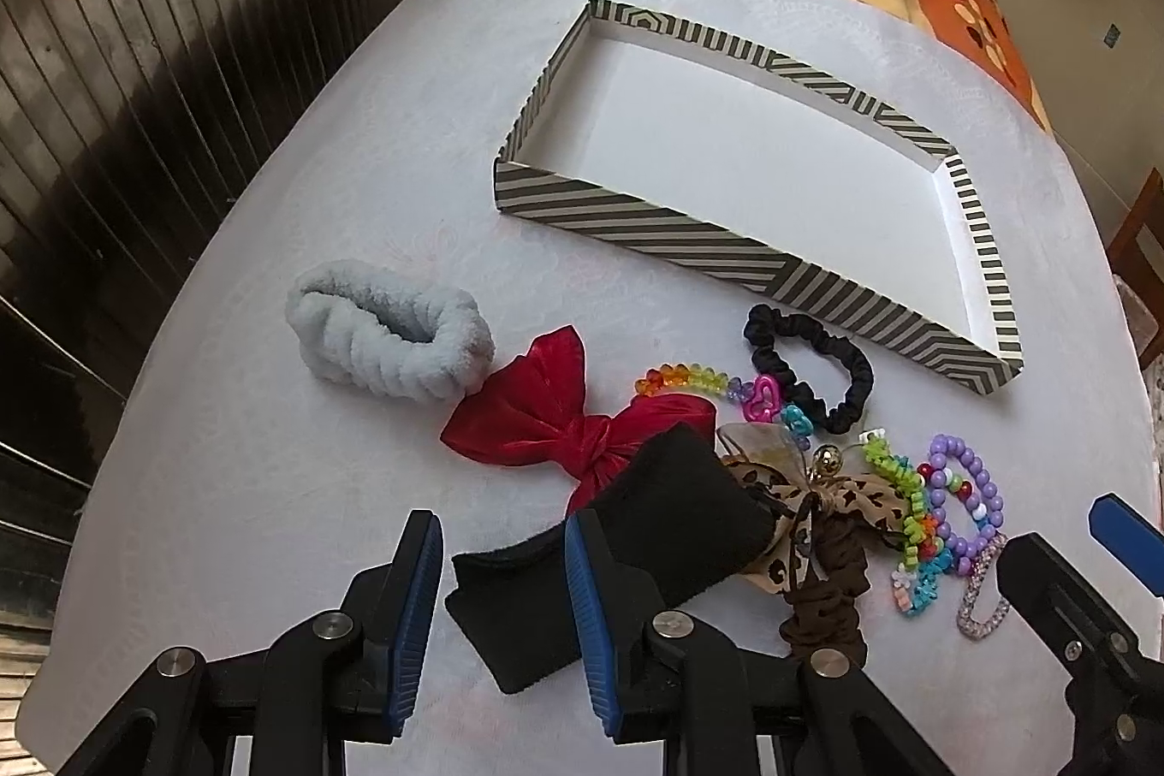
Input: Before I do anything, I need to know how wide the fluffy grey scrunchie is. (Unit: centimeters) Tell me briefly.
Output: The fluffy grey scrunchie: about 4.4 cm.
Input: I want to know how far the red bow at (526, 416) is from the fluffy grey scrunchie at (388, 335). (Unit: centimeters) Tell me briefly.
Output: Best guess: 6.1 cm.
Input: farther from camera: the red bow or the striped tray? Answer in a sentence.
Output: The more distant is the striped tray.
